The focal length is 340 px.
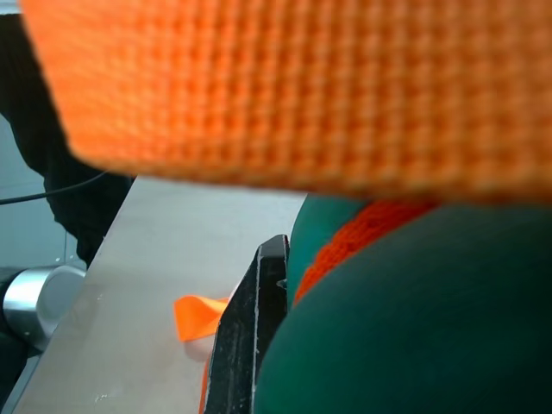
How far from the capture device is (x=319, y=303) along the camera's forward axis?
0.07m

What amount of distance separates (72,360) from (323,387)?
0.21 meters

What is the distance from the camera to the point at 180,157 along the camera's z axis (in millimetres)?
59

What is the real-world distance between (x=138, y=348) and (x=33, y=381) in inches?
2.39

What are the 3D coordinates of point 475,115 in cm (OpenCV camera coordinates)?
(3.0, -1.4, 4.9)

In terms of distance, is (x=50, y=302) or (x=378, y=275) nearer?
(x=378, y=275)

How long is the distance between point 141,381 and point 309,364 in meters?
0.18

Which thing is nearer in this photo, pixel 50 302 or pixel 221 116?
pixel 221 116

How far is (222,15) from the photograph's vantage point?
0.05 meters

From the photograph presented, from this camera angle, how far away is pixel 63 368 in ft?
0.68

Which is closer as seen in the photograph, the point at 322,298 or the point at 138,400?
the point at 322,298

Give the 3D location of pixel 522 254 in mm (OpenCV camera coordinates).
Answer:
(40, 7, 53)

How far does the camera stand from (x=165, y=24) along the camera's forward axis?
0.178 ft

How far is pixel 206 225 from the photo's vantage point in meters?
0.30

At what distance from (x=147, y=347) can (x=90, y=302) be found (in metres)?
0.06

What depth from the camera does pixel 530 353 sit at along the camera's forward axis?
52 millimetres

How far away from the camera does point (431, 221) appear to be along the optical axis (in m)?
0.06

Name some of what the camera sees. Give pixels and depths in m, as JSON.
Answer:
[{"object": "orange strap", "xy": [302, 86], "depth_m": 0.054}]
